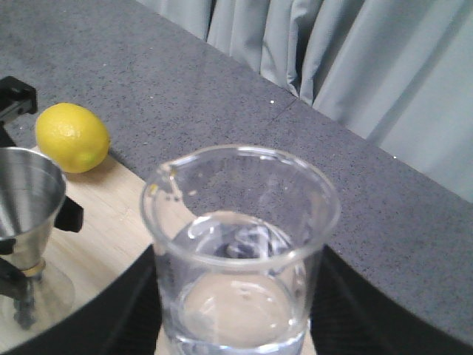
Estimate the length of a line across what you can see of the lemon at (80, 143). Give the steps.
True size ≈ 7.2 cm
Opposite edges: (43, 112), (101, 161)
Size in the image = √((101 − 43)² + (161 − 112)²) = 76 px
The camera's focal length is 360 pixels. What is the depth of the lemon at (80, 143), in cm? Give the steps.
Distance from the camera = focal length × true size / size in the image = 360 × 7.2 / 76 = 34.1 cm
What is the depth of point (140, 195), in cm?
39.1
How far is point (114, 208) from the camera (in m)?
0.372
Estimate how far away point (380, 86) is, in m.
0.562
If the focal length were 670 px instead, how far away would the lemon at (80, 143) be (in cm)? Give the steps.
Distance from the camera = focal length × true size / size in the image = 670 × 7.2 / 76 = 63.5 cm
